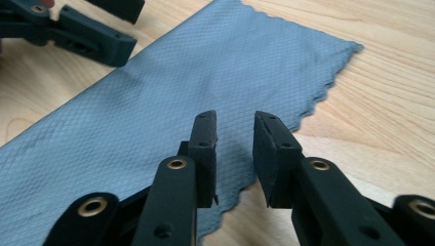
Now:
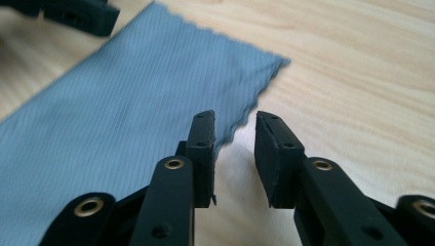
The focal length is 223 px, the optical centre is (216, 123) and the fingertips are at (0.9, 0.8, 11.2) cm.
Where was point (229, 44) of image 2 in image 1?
[301, 29]
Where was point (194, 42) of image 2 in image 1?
[266, 27]
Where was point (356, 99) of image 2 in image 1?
out of view
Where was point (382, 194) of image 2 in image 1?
out of view
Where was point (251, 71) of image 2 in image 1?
[326, 53]
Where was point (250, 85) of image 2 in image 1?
[327, 66]
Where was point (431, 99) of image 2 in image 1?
out of view
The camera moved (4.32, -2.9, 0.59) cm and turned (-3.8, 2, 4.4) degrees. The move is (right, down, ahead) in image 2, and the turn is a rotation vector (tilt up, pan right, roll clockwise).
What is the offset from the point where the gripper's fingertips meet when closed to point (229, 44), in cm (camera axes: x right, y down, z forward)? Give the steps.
Match in image 1: (301, 29)
Lens distortion: small
Without the rotation = (301, 29) rotated by (3.8, -2, -4.4) degrees = (287, 6)
Disparity in x = 287 - 229 = 58 px
Pixels from centre = 287 - 216 = 71 px
Depth = (focal length × move right - pixels from centre × move ahead) / disparity = (223 × 4.32 - 71 × 0.59) / 58 = (963.36 - 41.89) / 58 = 921.47 / 58 = 15.9 cm
Right of the camera = (x - centre x) × depth / focal length = (229 - 216) × 15.9 / 223 = 0.9 cm
Down from the camera = (y - centre y) × depth / focal length = (44 - 123) × 15.9 / 223 = -5.6 cm
Offset = (right, down, depth) - fingertips = (0.9, -5.6, 15.9) - (0.9, 0.8, 11.2) = (0.0, -6.4, 4.7) cm
Between the fingers? no
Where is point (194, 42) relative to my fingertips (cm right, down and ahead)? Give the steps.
Match in image 1: (266, 27)
Lens distortion: small
Without the rotation = (266, 27) rotated by (3.8, -2, -4.4) degrees = (251, 6)
Disparity in x = 251 - 194 = 57 px
Pixels from centre = 251 - 216 = 35 px
Depth = (focal length × move right - pixels from centre × move ahead) / disparity = (223 × 4.32 - 35 × 0.59) / 57 = (963.36 - 20.65) / 57 = 942.71 / 57 = 16.5 cm
Right of the camera = (x - centre x) × depth / focal length = (194 - 216) × 16.5 / 223 = -1.6 cm
Down from the camera = (y - centre y) × depth / focal length = (42 - 123) × 16.5 / 223 = -6.0 cm
Offset = (right, down, depth) - fingertips = (-1.6, -6.0, 16.5) - (0.9, 0.8, 11.2) = (-2.5, -6.8, 5.3) cm
Between the fingers? no
